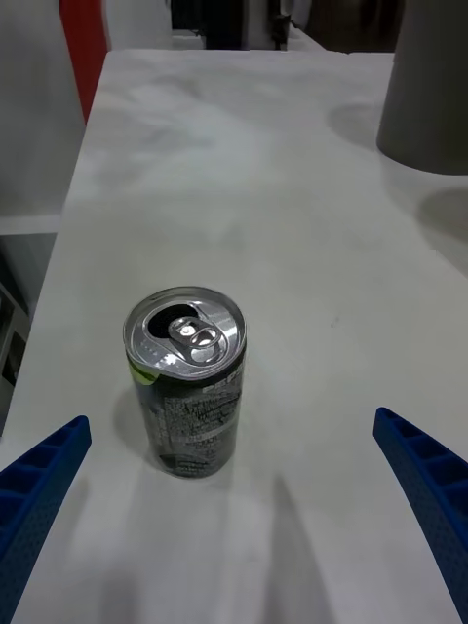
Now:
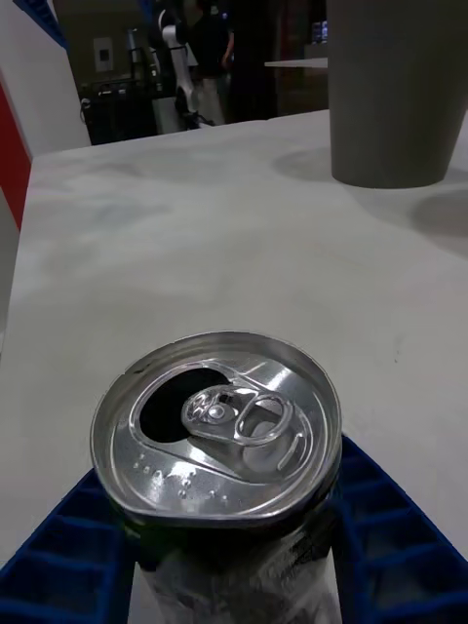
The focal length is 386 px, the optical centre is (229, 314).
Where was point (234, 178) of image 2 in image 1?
[285, 123]
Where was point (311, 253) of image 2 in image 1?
[316, 219]
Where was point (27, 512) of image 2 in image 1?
[59, 354]
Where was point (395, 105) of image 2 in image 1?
[447, 90]
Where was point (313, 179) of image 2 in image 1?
[356, 142]
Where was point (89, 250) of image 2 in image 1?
[137, 170]
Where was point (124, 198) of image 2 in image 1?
[180, 121]
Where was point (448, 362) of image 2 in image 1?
[371, 335]
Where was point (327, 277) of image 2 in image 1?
[318, 244]
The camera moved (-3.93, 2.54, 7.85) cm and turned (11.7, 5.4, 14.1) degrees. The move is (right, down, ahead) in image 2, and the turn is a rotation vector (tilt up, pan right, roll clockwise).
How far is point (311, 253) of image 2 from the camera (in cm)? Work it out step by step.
Same point in image 1: (316, 219)
Lens distortion: small
Without the rotation = (316, 219) rotated by (-11.7, -5.4, -14.1) degrees = (261, 287)
Shift in x = 261 - 311 = -50 px
Pixels from centre = 261 - 229 = 32 px
Depth = (focal length * move right - pixels from centre * move ahead) / shift = (386 * (-3.93) - 32 * 7.85) / (-50) = (-1516.98 - 251.2) / (-50) = -1768.18 / (-50) = 35.4 cm
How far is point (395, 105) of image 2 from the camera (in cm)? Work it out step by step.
Same point in image 1: (447, 90)
Lens distortion: small
Without the rotation = (447, 90) rotated by (-11.7, -5.4, -14.1) degrees = (340, 156)
Shift in x = 340 - 395 = -55 px
Pixels from centre = 340 - 229 = 111 px
Depth = (focal length * move right - pixels from centre * move ahead) / shift = (386 * (-3.93) - 111 * 7.85) / (-55) = (-1516.98 - 871.35) / (-55) = -2388.33 / (-55) = 43.4 cm
